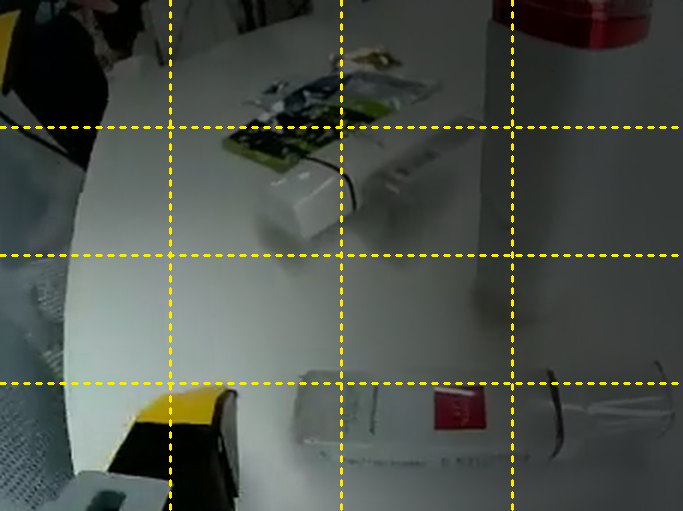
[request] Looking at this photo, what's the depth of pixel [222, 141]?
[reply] 12.6 in.
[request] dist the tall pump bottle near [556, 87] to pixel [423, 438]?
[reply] 4.1 in
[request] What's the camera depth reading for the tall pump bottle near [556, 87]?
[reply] About 3.3 in.
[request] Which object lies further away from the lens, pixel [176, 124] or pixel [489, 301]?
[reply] Pixel [176, 124] is farther.
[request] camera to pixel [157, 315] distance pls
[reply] Depth: 8.0 in.
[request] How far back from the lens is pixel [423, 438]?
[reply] Roughly 4.4 in from the viewpoint.
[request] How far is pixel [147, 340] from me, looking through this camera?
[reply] I'd estimate 7.6 in.
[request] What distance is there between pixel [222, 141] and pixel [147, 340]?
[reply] That's roughly 7.3 in.
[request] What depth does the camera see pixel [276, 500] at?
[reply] Its depth is about 5.1 in.
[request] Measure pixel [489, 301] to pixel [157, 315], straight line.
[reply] 6.7 in or so.
